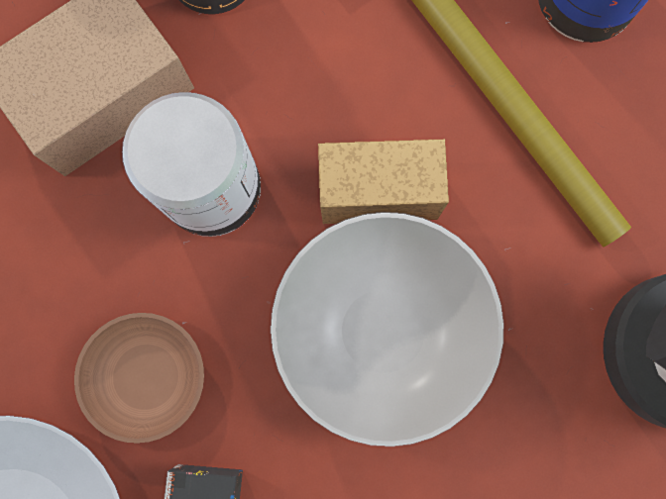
<question>The bowl @ (139, 377) is how far from the spot at (181, 1), in mm?</question>
<answer>Just about 284 mm.</answer>
<question>If I'm looking through this camera, how far away is the can @ (192, 163), in mm?</question>
<answer>The camera is 480 mm from the can @ (192, 163).</answer>
<question>In this picture, how far from the camera is the box @ (383, 179), in mm?</question>
<answer>524 mm from the camera.</answer>
